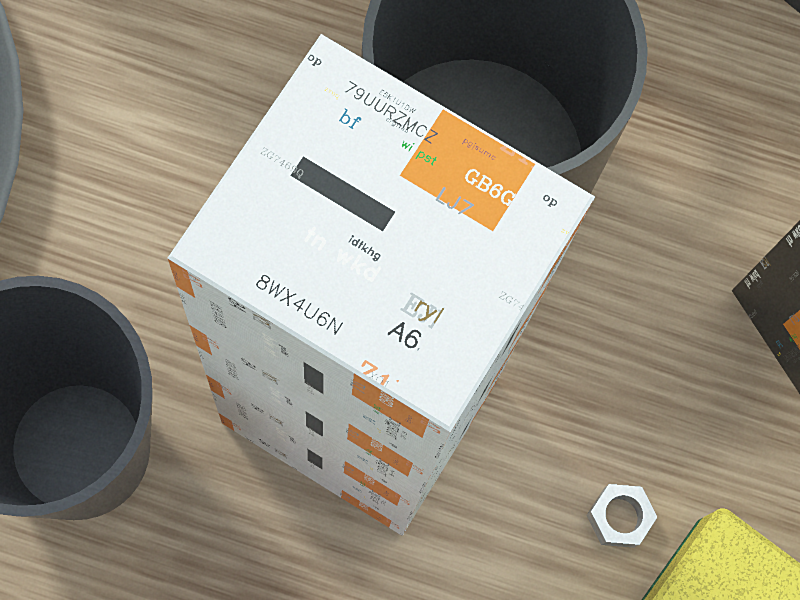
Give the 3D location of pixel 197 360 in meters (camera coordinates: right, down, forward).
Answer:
(-0.069, 0.021, 0.556)

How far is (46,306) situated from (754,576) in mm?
237

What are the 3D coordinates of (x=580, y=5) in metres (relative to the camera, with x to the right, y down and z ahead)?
(0.057, -0.093, 0.512)

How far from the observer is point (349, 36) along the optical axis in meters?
0.59

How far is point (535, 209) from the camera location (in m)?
0.36

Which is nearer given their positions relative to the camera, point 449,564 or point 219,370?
point 219,370

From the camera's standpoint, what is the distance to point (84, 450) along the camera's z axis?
54.2 centimetres

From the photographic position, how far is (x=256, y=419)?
49.5 cm

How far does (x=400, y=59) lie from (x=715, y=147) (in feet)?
0.39

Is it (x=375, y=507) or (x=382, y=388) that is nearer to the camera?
(x=382, y=388)

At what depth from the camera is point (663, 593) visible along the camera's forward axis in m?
0.52

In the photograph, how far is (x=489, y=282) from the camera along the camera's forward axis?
0.35 m

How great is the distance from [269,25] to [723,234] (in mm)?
179

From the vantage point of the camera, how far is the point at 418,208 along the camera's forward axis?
1.171 ft

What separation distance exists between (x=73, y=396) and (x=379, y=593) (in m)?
0.12

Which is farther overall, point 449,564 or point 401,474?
point 449,564

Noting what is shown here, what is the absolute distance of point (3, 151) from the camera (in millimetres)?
551
